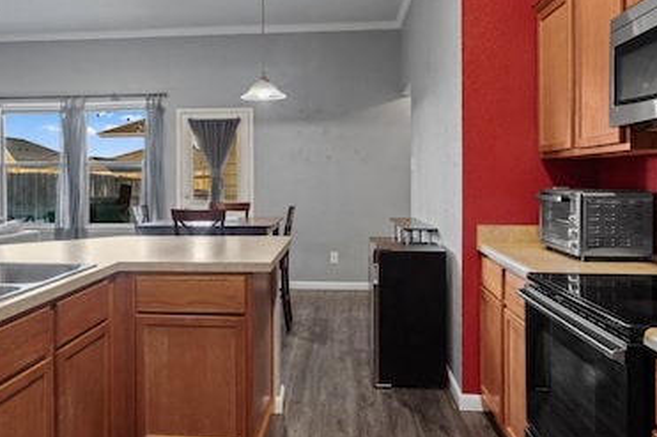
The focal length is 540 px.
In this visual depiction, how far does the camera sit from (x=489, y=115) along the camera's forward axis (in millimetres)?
2832

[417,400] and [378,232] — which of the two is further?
[378,232]

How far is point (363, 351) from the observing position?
3.99m

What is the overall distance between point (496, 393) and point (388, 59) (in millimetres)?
4064

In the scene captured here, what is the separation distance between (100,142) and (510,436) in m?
5.39

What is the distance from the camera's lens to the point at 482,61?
2.81 metres

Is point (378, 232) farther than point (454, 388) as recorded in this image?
Yes

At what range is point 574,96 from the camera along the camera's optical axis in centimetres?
240

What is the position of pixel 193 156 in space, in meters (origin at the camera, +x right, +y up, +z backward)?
(-1.53, 0.71, -6.05)

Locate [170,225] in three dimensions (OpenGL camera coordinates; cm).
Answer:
(-134, -5, -456)

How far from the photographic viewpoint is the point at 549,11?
261 centimetres

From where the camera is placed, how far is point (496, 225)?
2.88m

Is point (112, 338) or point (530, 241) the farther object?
point (530, 241)

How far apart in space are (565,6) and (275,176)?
396 centimetres

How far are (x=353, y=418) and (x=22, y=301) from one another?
185cm

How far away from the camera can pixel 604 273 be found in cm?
205

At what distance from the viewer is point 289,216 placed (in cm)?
497

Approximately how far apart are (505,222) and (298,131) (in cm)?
344

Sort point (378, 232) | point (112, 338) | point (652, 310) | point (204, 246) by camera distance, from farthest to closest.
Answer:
point (378, 232)
point (204, 246)
point (112, 338)
point (652, 310)

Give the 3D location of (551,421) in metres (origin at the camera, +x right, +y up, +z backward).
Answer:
(0.70, -0.64, -1.84)

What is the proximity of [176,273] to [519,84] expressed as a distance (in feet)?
6.37

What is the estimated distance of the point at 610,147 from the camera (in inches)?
84.7

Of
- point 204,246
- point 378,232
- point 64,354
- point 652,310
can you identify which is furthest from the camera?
point 378,232
